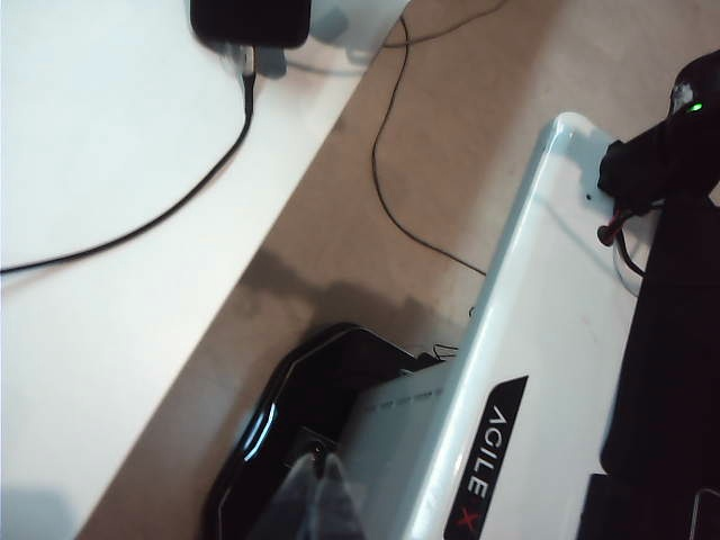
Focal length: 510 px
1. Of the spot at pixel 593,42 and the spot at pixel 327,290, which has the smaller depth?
spot at pixel 327,290
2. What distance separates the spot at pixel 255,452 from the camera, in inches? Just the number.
36.1
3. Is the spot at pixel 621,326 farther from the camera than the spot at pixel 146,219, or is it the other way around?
spot at pixel 621,326
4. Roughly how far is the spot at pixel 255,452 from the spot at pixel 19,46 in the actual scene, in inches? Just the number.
30.2
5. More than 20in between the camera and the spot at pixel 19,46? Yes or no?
No
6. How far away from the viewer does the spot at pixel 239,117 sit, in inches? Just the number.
13.7
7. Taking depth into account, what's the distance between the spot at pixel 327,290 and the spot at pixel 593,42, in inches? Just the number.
50.7
